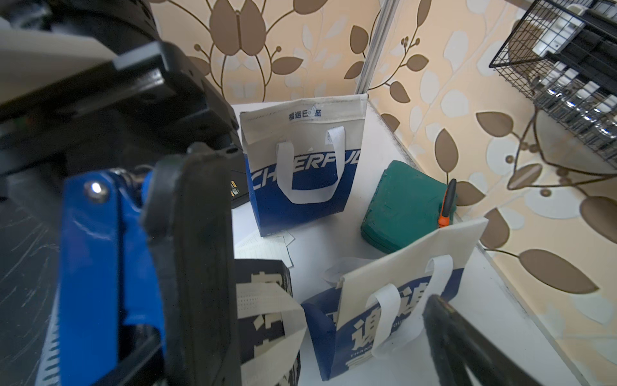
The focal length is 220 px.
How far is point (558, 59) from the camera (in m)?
0.276
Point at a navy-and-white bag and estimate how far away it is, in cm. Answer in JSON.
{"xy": [303, 135], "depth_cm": 32.5}
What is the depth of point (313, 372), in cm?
34.8
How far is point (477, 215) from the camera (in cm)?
56.4
